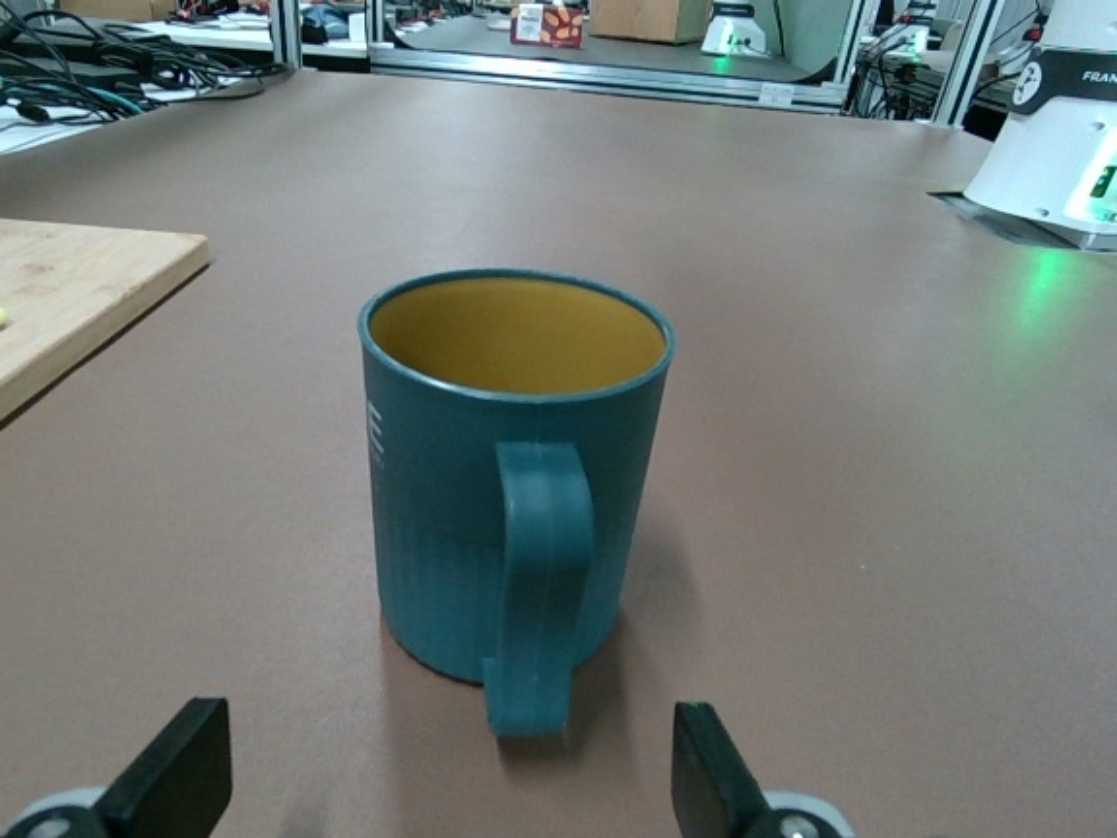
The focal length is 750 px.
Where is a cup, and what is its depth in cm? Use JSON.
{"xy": [481, 456], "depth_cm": 16.9}
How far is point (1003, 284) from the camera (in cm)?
56.4
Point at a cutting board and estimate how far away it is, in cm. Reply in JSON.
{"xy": [72, 286], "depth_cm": 40.0}
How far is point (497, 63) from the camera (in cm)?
192.5
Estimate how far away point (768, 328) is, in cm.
45.6
